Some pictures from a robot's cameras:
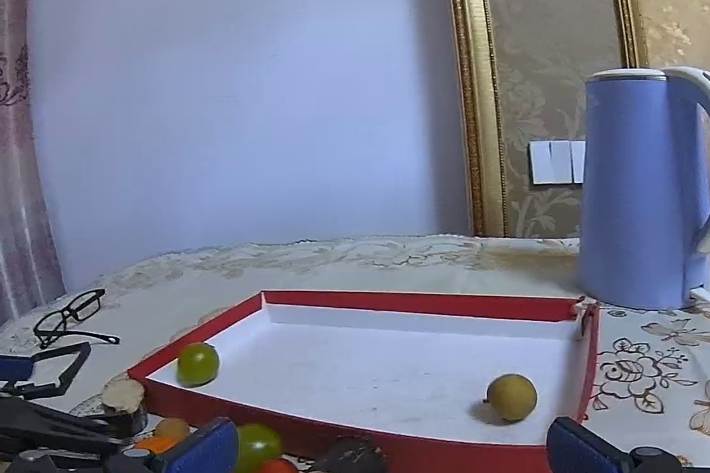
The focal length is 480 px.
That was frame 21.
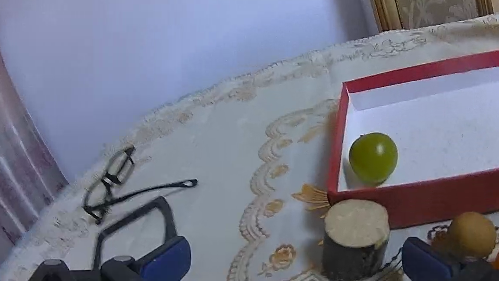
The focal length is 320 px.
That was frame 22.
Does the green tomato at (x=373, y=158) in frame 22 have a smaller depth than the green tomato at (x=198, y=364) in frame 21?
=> Yes.
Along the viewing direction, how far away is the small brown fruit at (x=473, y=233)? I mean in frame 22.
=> Approx. 138mm.
